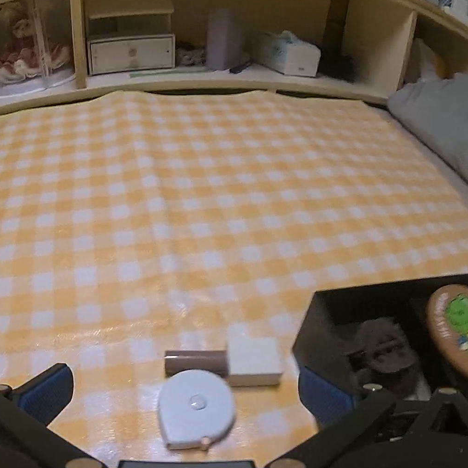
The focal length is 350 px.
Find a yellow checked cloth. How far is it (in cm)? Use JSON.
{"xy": [140, 208], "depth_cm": 35.7}
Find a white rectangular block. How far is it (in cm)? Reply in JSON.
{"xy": [253, 360], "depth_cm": 24.2}
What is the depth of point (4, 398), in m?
0.09
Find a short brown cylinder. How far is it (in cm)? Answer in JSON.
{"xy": [195, 360], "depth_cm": 24.3}
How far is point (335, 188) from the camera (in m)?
0.40
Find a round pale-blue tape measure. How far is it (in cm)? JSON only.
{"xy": [196, 407], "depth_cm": 22.1}
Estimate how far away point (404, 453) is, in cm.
5.7
